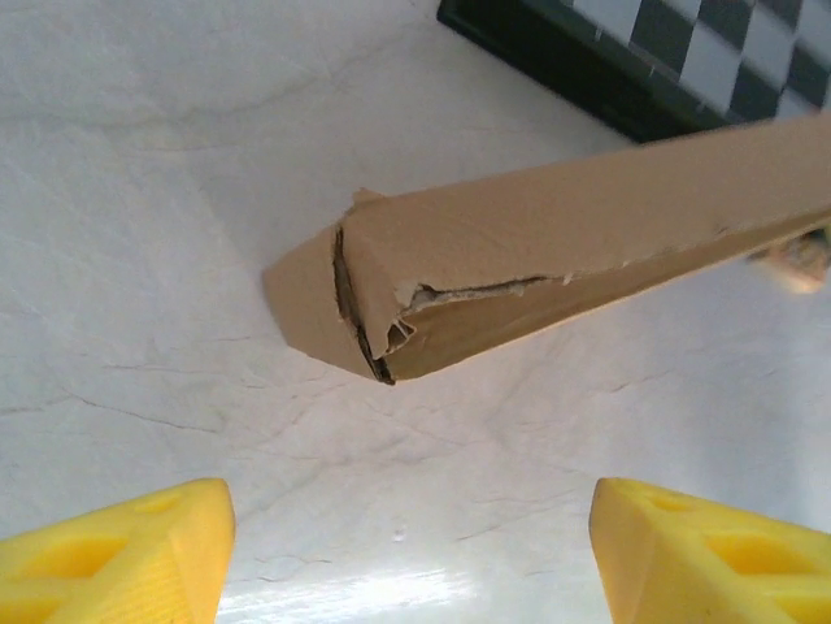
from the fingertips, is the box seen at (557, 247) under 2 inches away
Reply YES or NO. NO
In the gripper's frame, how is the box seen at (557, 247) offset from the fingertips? 1.3 inches to the right; 1.4 inches up; 1.8 inches forward
